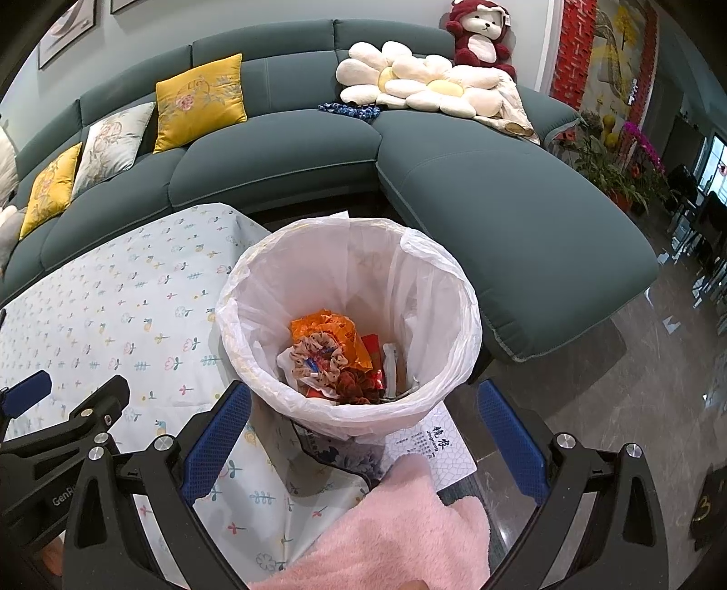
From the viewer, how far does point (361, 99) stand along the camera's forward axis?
3.228 ft

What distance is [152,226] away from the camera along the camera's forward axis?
39.2 cm

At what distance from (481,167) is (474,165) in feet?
0.061

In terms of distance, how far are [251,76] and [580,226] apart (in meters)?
1.370

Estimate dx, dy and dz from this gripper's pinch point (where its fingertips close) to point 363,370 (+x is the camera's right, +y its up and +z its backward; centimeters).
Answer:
(-0.4, -5.4, -25.7)

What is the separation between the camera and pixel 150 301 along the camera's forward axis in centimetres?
28.6

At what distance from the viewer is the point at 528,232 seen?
478mm

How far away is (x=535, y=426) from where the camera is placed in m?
0.074

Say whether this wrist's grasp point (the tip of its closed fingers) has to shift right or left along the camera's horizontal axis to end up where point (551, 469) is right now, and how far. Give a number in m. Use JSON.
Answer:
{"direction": "right", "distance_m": 0.053}

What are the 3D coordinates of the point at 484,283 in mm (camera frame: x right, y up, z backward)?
(209, 37, -463)

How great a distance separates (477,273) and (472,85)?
1.047m

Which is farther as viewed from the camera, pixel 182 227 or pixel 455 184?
pixel 455 184

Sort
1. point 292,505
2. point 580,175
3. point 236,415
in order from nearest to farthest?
point 236,415
point 292,505
point 580,175

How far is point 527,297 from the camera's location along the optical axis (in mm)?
412

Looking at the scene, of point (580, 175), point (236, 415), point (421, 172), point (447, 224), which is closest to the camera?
point (236, 415)

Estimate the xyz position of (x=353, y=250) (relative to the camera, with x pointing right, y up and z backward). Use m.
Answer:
(-0.016, 0.073, -0.375)

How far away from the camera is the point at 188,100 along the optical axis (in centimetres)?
73.7

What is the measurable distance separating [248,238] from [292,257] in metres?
0.125

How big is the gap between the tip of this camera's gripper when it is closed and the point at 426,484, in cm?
14.4

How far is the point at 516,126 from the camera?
75.8cm

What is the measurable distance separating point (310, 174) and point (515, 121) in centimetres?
84.5

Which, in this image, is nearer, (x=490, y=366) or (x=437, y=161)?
(x=437, y=161)

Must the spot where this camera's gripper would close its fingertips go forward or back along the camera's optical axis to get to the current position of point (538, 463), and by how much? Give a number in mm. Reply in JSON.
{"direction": "back", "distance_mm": 69}

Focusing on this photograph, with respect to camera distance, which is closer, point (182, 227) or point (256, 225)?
point (182, 227)

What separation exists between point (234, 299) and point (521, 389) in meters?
0.751

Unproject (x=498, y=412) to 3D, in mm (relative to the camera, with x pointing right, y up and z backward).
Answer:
(49, -40, -91)

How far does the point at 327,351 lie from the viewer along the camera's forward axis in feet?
1.250
